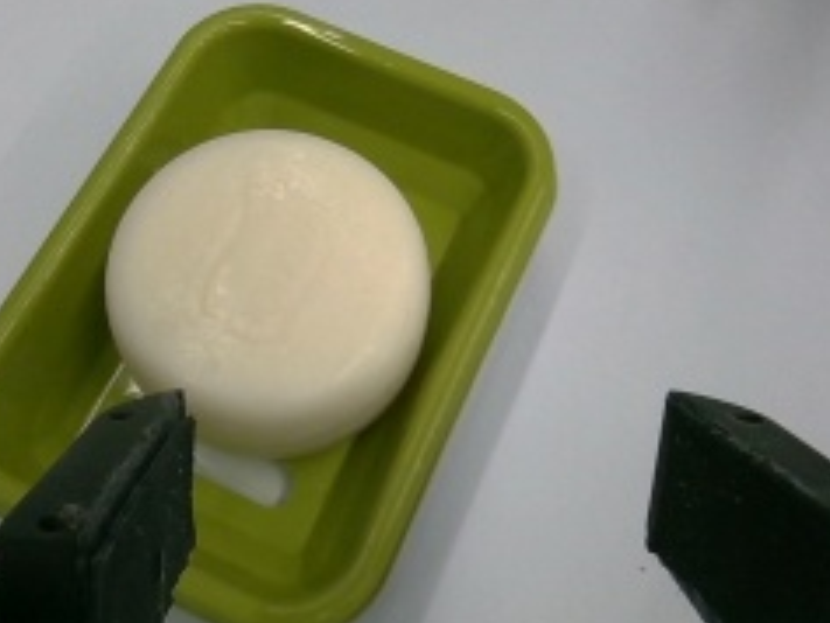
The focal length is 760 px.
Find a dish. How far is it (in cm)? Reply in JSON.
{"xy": [492, 239], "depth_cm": 17.2}
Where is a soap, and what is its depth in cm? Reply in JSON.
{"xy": [267, 281], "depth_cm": 14.3}
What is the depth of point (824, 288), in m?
0.21
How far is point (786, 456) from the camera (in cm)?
8.0
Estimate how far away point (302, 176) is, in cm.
15.1
